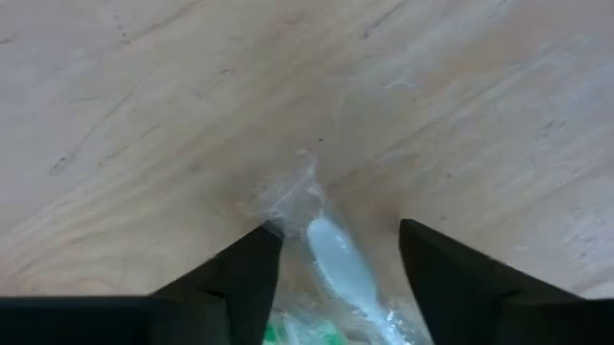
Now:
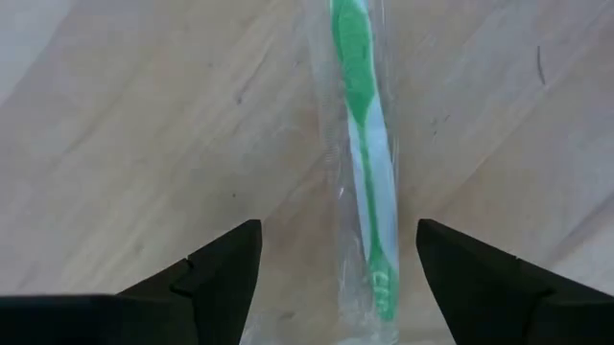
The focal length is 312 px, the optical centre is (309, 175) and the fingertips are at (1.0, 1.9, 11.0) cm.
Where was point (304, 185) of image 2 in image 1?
[395, 152]
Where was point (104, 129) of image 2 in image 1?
out of view
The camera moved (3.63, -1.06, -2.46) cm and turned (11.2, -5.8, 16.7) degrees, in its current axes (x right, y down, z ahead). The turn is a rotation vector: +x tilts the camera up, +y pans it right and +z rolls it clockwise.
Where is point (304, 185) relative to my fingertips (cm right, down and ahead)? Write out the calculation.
Match in image 1: (395, 152)
Lens distortion: small
Corrected for the turn = (395, 152) rotated by (-11.2, 5.8, -16.7) degrees = (428, 183)
Disparity in x = 428 − 304 = 124 px
Pixels from centre = 428 − 309 = 119 px
Depth = (focal length × move right − pixels from centre × move ahead) ÷ disparity = (312 × 3.63 − 119 × (-2.46)) ÷ 124 = (1132.56 − (-292.74)) ÷ 124 = 1425.3 ÷ 124 = 11.5 cm
Right of the camera = (x − centre x) × depth ÷ focal length = (304 − 309) × 11.5 ÷ 312 = -0.2 cm
Down from the camera = (y − centre y) × depth ÷ focal length = (185 − 175) × 11.5 ÷ 312 = 0.4 cm
Offset = (right, down, depth) − fingertips = (-0.2, 0.4, 11.5) − (1.0, 1.9, 11.0) = (-1.2, -1.5, 0.5) cm
Between the fingers? maybe
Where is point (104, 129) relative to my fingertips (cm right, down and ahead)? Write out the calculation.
Match in image 1: out of view, so can't triangulate
Depth by eye ≈ 10.9 cm
Right of the camera = (x − centre x) × depth ÷ focal length = (104 − 309) × 10.9 ÷ 312 = -7.2 cm
Down from the camera = (y − centre y) × depth ÷ focal length = (129 − 175) × 10.9 ÷ 312 = -1.6 cm
Offset = (right, down, depth) − fingertips = (-7.2, -1.6, 10.9) − (1.0, 1.9, 11.0) = (-8.2, -3.5, -0.1) cm
Between the fingers? no
